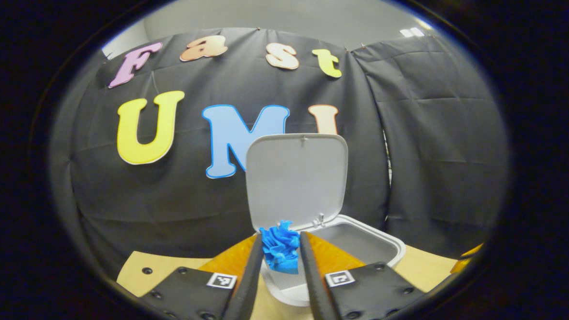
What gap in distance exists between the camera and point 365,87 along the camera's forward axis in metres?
0.74

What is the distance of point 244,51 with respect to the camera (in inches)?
21.33

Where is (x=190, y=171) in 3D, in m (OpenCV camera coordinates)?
(-0.318, 0.041, 0.451)

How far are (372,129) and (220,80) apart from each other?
0.75m

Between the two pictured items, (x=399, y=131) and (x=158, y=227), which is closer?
(x=158, y=227)

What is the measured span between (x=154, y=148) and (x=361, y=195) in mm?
851

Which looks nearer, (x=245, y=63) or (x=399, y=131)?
(x=245, y=63)

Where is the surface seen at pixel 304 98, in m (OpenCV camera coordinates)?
(0.096, -0.326, 0.657)

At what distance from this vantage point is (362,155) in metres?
0.64

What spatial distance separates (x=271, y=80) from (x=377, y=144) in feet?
2.02

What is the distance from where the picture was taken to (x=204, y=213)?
460 mm

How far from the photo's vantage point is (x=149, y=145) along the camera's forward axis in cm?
38.0

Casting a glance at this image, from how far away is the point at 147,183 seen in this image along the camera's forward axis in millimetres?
368

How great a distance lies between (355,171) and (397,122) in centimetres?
52.0

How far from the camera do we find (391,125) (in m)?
0.72

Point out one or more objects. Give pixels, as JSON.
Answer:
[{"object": "plain grey ceiling", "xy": [275, 10]}, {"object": "crumpled paper", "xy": [281, 246]}]

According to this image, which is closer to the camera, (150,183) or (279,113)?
(150,183)

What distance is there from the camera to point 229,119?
52.3 cm
